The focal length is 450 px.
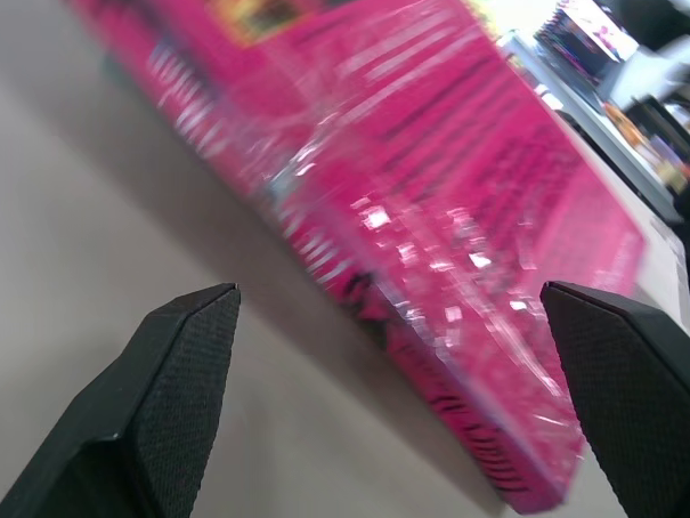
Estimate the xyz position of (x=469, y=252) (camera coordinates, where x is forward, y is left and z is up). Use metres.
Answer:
(0.152, -0.042, 0.002)

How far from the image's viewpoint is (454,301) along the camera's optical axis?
0.139 m

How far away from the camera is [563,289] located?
93mm

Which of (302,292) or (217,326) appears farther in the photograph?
(302,292)

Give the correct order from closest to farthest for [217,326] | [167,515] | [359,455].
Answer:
[167,515] < [217,326] < [359,455]

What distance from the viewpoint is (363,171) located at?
136 mm

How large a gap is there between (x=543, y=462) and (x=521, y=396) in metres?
0.020

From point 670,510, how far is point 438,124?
0.140 m

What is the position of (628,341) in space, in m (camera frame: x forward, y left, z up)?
(0.069, -0.045, -0.013)

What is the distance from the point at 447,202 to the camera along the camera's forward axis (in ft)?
0.512

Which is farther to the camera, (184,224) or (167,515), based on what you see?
(184,224)

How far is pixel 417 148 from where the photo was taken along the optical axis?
158 millimetres

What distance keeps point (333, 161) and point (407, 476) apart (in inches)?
3.61

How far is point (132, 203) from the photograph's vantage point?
12.0cm

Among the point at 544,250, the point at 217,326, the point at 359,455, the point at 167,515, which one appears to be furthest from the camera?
the point at 544,250

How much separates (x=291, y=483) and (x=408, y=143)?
4.40 inches

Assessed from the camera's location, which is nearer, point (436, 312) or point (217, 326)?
point (217, 326)

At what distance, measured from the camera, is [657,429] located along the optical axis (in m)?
0.062

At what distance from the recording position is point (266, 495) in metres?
0.093

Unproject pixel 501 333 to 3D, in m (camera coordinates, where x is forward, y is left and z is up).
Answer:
(0.144, -0.051, -0.024)

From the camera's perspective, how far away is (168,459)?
0.063 meters

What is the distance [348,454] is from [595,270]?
0.142 m

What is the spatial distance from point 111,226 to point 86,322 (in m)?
0.027
